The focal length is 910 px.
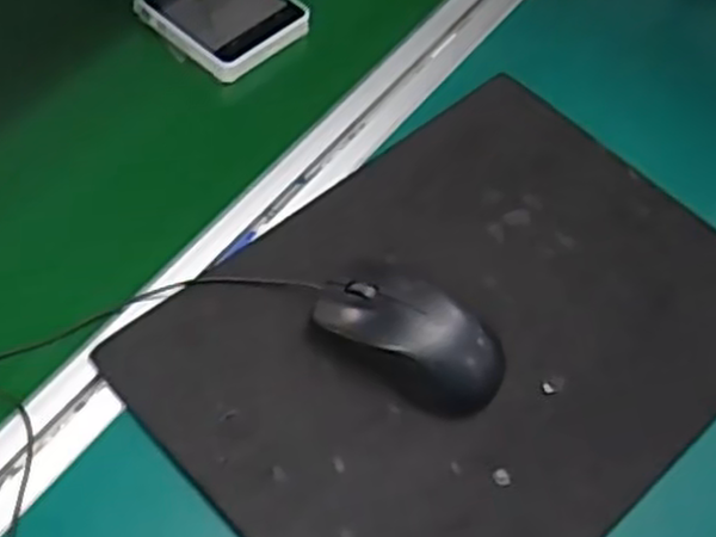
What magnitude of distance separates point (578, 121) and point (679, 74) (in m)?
0.115

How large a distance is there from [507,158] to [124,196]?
0.826 feet

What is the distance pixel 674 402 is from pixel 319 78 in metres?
0.323

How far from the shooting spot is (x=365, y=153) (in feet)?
1.997

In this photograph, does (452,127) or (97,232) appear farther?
(452,127)

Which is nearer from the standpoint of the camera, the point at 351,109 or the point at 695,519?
the point at 695,519

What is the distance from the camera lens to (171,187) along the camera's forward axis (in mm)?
581

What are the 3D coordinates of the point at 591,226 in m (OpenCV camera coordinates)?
(0.145, -0.026, 0.581)

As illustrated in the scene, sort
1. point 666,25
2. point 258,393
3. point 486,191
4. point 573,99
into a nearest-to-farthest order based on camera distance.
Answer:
point 258,393
point 486,191
point 573,99
point 666,25

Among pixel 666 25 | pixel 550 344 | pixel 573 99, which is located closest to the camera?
pixel 550 344

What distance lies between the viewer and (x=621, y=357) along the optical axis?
539 mm

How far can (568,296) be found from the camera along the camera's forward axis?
0.549m

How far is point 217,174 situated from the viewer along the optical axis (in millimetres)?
593

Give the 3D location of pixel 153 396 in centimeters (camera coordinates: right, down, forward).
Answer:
(-11.0, 6.9, 48.1)

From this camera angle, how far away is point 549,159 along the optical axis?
613 mm

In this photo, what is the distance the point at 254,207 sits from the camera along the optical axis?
0.572m

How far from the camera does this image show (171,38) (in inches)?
25.31

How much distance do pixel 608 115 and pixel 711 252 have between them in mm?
134

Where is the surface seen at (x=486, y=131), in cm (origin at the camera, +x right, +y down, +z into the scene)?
(8.5, -9.1, 62.1)

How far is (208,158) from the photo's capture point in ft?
1.979

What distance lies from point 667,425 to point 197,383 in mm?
262

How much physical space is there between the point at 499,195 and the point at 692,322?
5.46 inches

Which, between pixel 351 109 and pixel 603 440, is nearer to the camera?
pixel 603 440
